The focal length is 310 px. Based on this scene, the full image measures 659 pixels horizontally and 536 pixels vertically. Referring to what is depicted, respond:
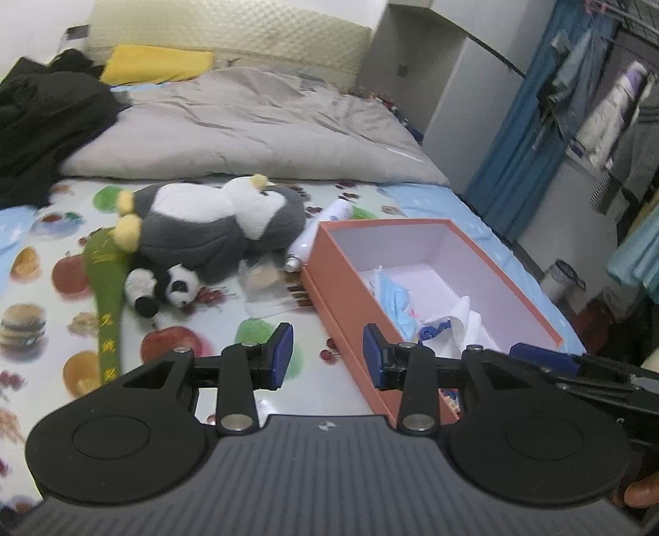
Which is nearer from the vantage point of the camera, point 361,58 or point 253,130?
point 253,130

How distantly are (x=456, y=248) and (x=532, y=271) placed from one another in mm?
1959

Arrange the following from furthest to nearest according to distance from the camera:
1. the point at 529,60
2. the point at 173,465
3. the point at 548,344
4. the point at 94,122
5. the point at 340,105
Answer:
the point at 529,60 > the point at 340,105 > the point at 94,122 > the point at 548,344 > the point at 173,465

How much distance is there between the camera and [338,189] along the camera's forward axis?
0.802m

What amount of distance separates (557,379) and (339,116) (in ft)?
3.824

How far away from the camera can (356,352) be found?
1.284ft

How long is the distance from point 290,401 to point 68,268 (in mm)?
404

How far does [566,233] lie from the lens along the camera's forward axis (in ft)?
5.961

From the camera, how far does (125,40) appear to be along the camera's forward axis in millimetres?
1152

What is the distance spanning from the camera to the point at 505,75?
1.694m

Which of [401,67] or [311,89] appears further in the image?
[401,67]

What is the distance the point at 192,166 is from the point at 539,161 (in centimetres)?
228.1

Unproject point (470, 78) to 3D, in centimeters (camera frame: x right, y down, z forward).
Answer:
(95.5, -121.1, 165.3)

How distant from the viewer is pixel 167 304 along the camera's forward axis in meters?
0.396

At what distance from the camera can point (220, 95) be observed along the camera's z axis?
3.004 feet

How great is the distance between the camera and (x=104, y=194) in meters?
0.512

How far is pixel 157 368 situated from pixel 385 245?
0.502 meters

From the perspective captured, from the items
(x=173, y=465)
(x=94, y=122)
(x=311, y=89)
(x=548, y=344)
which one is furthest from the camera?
(x=311, y=89)

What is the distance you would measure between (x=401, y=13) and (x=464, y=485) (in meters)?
2.365

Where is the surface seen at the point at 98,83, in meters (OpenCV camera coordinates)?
(-0.680, -0.515, 0.604)

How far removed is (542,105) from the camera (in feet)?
4.769

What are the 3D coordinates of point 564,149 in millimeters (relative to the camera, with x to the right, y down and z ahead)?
(1711, -793, 1651)

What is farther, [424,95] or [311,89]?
[424,95]
